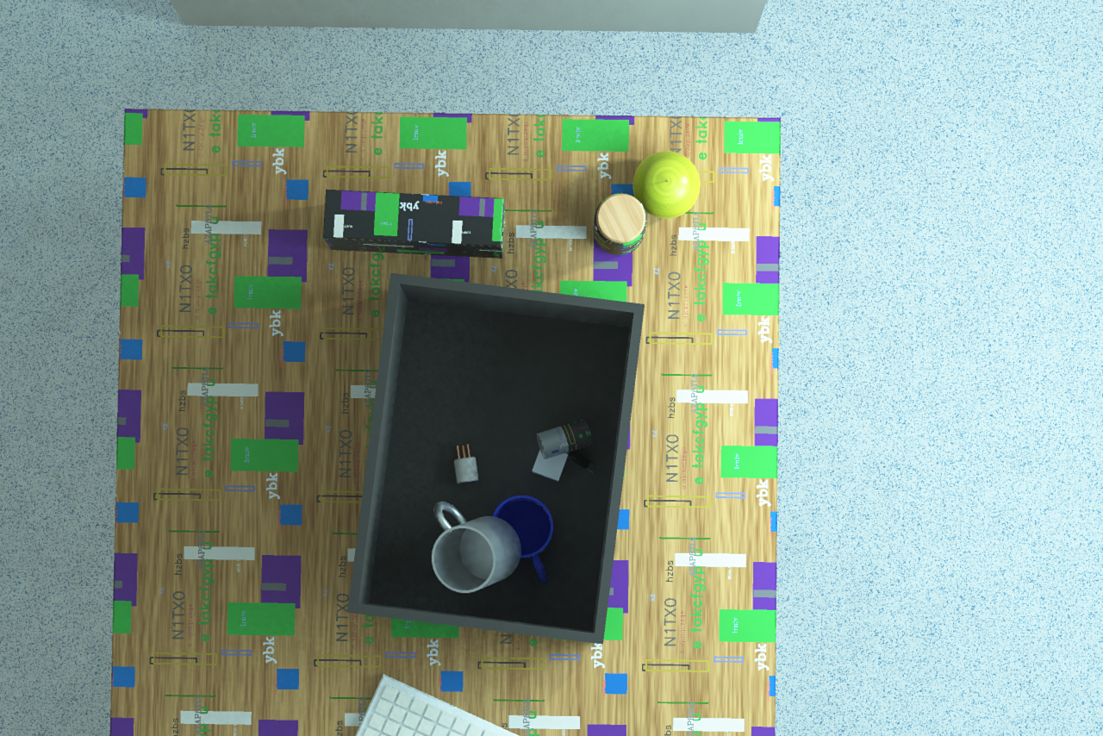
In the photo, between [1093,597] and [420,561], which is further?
[1093,597]

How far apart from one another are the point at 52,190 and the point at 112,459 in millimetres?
404

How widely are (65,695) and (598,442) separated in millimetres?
1104

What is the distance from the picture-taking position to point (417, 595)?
4.027m

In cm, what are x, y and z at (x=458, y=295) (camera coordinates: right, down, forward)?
(-11.1, -8.7, 389.2)

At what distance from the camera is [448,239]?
3.915m

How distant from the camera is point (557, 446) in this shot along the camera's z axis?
13.046 ft

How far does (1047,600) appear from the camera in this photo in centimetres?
475.1

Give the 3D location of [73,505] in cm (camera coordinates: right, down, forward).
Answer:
(-69.5, 20.0, 476.1)

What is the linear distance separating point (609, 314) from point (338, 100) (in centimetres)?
102.9

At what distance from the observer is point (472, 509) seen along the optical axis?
4.034 metres

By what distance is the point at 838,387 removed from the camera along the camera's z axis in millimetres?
4772

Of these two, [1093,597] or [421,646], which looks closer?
[421,646]

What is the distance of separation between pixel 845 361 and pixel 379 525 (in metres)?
1.001

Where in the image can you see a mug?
(473, 551)

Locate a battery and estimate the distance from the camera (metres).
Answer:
(564,439), 3.977 metres

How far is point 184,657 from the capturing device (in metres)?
4.025

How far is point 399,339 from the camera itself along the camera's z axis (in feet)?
13.061
